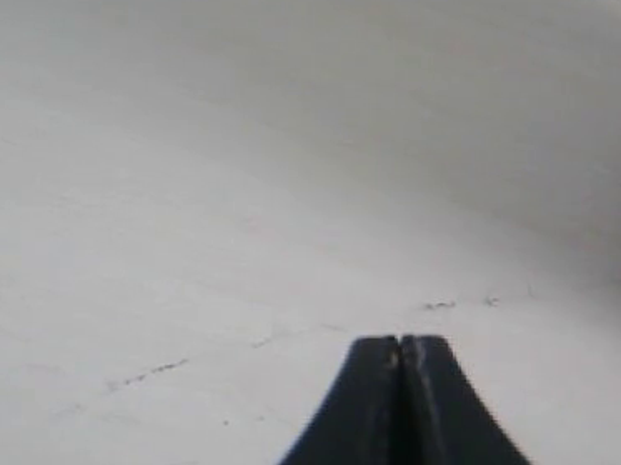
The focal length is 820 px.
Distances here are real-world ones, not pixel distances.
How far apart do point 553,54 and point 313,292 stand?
26.8 cm

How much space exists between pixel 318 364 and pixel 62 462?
92 mm

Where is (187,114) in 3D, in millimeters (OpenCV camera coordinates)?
(-60, -58, 404)

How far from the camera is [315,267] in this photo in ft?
1.14

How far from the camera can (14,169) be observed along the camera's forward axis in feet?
1.18

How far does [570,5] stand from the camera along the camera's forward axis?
1.839 ft

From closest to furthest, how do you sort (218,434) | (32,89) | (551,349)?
(218,434) → (551,349) → (32,89)

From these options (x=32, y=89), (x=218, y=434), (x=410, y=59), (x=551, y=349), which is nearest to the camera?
(x=218, y=434)

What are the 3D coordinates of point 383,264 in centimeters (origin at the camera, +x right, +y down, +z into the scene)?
(3.2, 1.4, 35.5)

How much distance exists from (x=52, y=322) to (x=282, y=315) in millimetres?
83

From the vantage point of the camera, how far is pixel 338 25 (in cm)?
48.6

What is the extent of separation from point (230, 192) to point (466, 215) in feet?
0.36

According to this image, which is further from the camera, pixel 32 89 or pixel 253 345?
pixel 32 89

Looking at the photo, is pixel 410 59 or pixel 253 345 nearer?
pixel 253 345

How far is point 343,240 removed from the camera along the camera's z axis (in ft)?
1.18

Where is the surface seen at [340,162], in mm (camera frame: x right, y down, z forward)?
(15, -34, 398)

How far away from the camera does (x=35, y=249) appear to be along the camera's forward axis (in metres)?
0.33

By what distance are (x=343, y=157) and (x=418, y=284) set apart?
0.08 meters

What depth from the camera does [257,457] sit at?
28.4 cm

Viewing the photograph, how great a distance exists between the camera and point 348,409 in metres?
0.09

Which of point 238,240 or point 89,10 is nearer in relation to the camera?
point 238,240

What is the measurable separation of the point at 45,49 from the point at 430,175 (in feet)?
0.66

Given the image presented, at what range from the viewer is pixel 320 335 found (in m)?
0.32
